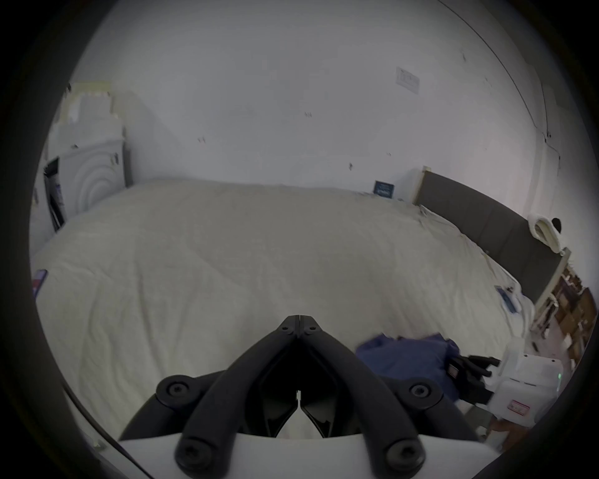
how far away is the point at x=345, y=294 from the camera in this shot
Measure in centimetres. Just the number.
33.1

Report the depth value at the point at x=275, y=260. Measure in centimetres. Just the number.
38.5

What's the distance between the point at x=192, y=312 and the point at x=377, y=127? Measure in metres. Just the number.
1.313

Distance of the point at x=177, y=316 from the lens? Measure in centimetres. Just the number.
22.0

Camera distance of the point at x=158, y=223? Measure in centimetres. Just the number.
42.3

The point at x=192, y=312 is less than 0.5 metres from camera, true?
yes

